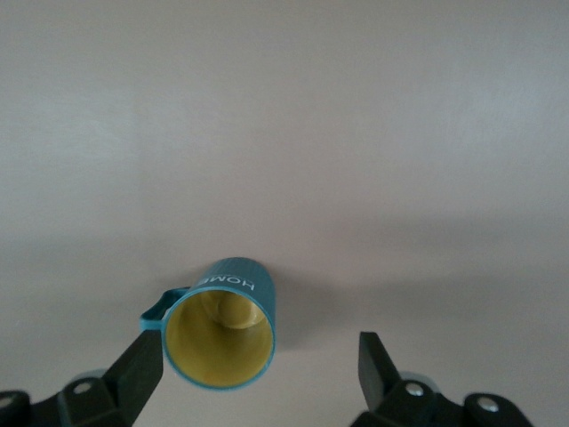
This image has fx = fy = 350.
* **pixel of the mug:** (220,334)
